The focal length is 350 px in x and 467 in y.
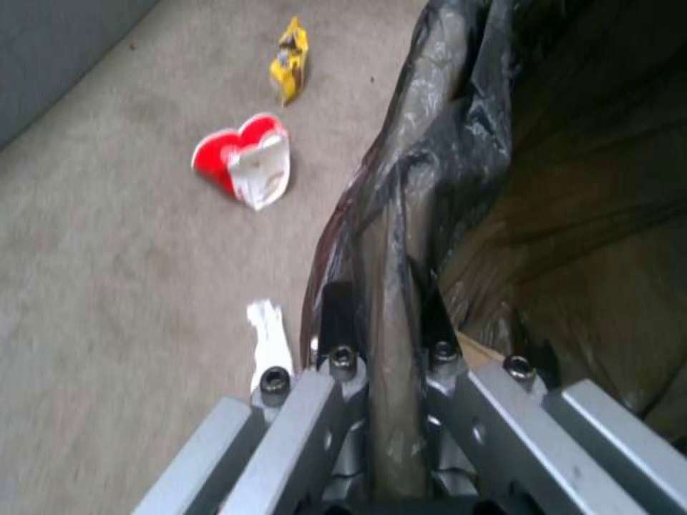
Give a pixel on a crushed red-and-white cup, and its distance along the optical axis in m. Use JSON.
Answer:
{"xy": [247, 164], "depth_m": 0.470}

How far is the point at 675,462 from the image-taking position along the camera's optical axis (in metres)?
0.07

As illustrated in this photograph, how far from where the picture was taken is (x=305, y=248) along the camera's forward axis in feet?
1.61

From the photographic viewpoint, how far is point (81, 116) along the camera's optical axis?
0.54 metres

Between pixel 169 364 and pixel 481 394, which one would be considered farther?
pixel 169 364

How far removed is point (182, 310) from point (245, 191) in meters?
0.15

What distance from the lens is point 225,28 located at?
0.73m

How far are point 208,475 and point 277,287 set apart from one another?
0.39 meters

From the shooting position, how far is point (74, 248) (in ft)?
1.41

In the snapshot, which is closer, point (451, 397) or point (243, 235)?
point (451, 397)

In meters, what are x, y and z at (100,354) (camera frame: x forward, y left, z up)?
(0.377, 0.264, -0.079)

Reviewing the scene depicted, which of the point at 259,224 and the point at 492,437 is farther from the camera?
the point at 259,224

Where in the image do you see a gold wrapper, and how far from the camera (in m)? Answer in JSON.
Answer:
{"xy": [290, 58], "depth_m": 0.627}

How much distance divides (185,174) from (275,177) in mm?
140

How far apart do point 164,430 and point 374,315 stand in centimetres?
34.2

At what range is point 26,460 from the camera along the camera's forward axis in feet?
1.07

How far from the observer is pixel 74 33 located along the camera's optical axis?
0.57 meters

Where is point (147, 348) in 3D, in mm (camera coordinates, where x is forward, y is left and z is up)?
(390, 219, -76)

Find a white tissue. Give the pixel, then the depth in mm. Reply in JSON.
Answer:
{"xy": [270, 343], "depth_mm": 412}

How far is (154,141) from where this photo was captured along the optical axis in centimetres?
54.0
